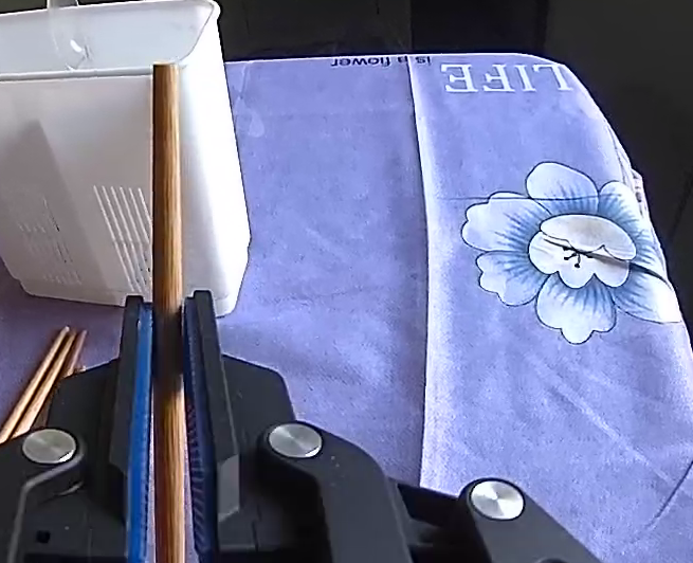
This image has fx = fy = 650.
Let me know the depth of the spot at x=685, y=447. The spot at x=685, y=447 sits about 28.5 centimeters away.
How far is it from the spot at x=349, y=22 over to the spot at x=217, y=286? The distance is about 172.5 centimeters.
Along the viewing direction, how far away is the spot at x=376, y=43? 187.6 centimeters from the camera.
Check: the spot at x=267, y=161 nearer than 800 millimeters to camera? yes
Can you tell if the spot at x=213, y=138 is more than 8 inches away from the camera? yes
